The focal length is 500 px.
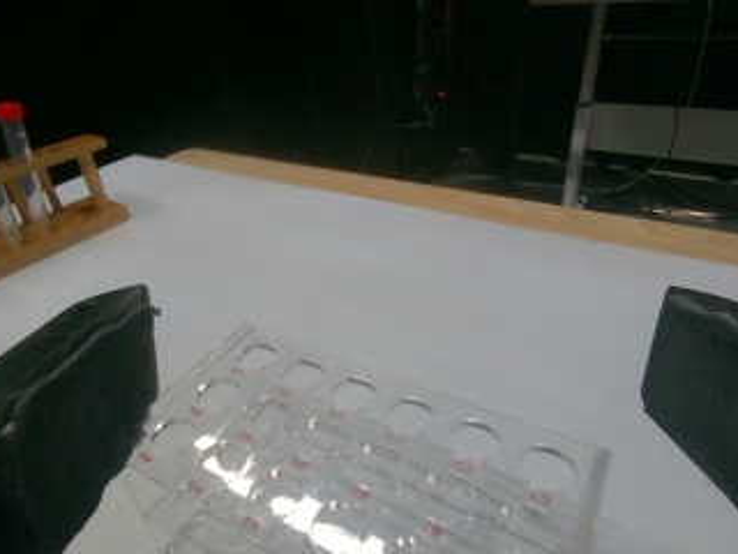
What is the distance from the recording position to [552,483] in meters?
0.15

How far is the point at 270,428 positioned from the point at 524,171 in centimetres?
213.8

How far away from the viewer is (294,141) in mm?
1758

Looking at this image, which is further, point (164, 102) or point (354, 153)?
point (354, 153)

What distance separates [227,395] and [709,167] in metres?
2.17

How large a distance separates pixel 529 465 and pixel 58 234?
46.4 cm

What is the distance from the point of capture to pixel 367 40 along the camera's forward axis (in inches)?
58.91

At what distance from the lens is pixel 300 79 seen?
1627 millimetres

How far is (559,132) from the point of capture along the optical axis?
6.866 feet

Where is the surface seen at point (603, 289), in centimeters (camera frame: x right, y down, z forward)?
(16.3, 0.9, 35.7)

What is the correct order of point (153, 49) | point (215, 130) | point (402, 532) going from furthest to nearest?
point (215, 130), point (153, 49), point (402, 532)

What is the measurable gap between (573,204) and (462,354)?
5.132ft

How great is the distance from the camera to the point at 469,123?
2.09 m

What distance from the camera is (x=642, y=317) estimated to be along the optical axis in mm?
329

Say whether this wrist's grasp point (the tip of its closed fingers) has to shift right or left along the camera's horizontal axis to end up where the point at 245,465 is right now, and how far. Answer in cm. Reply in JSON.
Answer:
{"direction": "left", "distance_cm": 4.5}

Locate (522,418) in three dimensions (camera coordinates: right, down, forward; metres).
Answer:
(0.080, 0.074, 0.265)

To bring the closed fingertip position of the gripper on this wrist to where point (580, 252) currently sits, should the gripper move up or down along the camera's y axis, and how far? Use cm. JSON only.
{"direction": "up", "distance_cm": 2.5}

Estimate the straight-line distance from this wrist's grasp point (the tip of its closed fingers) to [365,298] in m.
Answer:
0.25

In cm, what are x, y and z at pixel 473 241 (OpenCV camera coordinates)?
(8.7, -3.0, 42.5)

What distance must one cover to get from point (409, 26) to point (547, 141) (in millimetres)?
743

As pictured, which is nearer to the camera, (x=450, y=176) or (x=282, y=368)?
(x=282, y=368)

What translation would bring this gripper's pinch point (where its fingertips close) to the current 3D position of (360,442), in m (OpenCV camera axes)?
(-0.007, 0.051, 0.060)

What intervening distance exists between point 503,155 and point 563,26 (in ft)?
1.89

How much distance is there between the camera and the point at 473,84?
1948 mm

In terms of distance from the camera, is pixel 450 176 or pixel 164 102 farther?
pixel 450 176

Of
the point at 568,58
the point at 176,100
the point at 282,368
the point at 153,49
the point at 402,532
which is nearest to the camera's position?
the point at 402,532

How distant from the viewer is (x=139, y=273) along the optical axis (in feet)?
1.36
